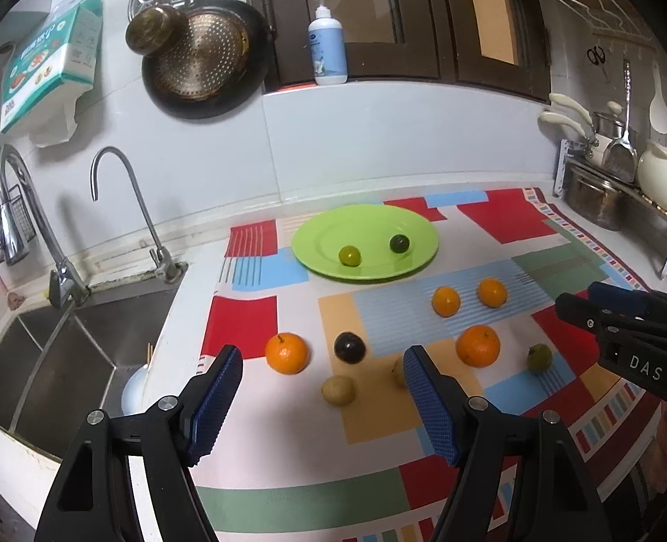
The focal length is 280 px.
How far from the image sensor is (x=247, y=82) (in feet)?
1.103

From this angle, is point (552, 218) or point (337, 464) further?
point (552, 218)

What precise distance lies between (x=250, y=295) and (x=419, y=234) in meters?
0.262

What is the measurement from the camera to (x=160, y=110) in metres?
0.345

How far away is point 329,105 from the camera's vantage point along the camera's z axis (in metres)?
0.406

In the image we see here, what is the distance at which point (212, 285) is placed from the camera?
375mm

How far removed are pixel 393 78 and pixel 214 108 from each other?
0.344 metres

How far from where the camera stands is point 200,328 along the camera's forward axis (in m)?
0.303

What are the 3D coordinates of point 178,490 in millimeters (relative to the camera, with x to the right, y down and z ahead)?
(-34, 48, 38)

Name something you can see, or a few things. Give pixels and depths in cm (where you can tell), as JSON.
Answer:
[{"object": "soap bottle", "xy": [327, 42], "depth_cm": 34.1}, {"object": "dark plum", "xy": [349, 346], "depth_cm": 23.7}, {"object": "steel sink", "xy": [50, 359]}, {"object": "green plate", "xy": [326, 232], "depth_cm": 44.3}, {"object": "yellow-green fruit", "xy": [349, 256], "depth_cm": 35.3}, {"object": "dark fruit", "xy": [398, 243], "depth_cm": 36.7}]

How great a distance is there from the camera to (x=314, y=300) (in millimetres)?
325

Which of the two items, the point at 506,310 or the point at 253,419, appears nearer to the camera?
the point at 253,419

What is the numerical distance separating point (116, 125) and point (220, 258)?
339 mm

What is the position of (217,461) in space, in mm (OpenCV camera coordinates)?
(-92, 153, 167)

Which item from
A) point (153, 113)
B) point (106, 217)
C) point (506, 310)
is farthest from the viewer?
point (106, 217)

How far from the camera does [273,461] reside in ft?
0.564

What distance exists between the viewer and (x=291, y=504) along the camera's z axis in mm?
142

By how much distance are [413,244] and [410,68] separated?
380 millimetres
